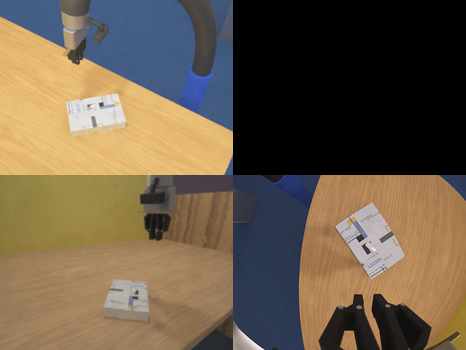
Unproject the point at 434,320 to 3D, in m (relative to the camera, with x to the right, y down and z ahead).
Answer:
(0.497, 0.338, 0.362)

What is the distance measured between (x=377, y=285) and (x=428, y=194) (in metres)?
0.409

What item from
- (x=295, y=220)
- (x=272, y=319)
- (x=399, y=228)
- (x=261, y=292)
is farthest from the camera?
(x=272, y=319)

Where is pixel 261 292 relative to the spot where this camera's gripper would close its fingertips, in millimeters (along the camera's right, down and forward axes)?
(-1446, 447, 1026)

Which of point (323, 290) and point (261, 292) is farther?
point (261, 292)

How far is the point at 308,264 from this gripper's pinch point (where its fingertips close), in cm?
25.6

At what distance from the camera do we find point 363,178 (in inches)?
9.57

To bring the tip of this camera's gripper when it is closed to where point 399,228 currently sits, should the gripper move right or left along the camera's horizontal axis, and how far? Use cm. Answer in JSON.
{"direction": "right", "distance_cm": 13.6}

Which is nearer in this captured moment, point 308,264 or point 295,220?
point 308,264

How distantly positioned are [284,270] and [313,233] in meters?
1.013

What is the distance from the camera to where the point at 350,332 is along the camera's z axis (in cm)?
37.0

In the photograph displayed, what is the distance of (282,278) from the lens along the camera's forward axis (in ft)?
3.460

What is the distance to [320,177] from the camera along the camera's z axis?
24.4 cm

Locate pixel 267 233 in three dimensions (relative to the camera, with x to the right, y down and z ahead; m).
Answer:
(-1.034, -0.366, 0.938)

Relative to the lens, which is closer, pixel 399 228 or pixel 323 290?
pixel 399 228

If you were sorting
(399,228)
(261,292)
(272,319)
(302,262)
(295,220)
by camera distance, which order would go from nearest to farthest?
(399,228) → (302,262) → (295,220) → (261,292) → (272,319)

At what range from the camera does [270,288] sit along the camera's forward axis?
109.9 cm

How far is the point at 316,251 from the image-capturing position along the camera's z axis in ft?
0.980

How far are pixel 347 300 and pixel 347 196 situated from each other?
34.1cm

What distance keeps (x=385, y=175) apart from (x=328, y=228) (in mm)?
271

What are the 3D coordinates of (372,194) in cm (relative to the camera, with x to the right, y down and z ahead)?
(6.9, -21.0, 25.6)

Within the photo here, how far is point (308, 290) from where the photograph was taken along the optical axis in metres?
0.328

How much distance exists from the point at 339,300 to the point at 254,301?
2.087m

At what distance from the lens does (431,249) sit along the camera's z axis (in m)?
0.284

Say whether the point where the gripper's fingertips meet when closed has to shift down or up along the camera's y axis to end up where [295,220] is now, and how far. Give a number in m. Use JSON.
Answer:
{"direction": "up", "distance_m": 0.493}

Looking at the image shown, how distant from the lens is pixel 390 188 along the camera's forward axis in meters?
0.247

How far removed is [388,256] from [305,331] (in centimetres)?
49.5
